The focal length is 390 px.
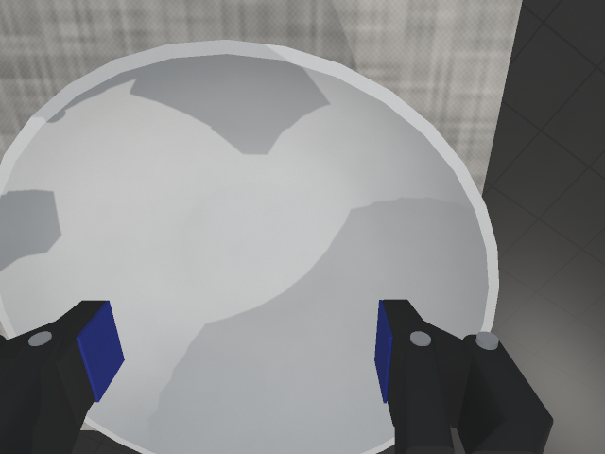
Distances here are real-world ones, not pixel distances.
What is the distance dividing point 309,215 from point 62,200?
83mm

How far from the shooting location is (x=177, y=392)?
0.16 m

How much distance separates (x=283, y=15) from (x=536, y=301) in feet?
0.50

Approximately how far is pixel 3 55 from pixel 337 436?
18.2cm

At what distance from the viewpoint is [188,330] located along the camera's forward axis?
166 millimetres

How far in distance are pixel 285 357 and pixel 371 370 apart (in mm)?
37

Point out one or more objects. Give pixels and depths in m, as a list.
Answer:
- bowl [241,242]: 0.152 m

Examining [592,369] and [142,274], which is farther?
[592,369]

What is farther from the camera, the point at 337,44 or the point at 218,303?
the point at 218,303

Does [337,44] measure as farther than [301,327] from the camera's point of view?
No

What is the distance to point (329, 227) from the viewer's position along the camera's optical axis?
149 mm

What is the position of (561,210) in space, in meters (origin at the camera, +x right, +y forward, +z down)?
(0.100, 0.149, -0.006)

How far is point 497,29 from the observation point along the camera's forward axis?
12.4 cm

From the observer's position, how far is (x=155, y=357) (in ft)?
0.53

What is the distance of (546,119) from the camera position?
0.14 metres

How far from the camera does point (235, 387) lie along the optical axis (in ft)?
0.55

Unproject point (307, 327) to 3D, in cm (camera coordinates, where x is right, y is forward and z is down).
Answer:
(0.2, 16.8, 4.4)

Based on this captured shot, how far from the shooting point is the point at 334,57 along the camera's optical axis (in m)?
0.13
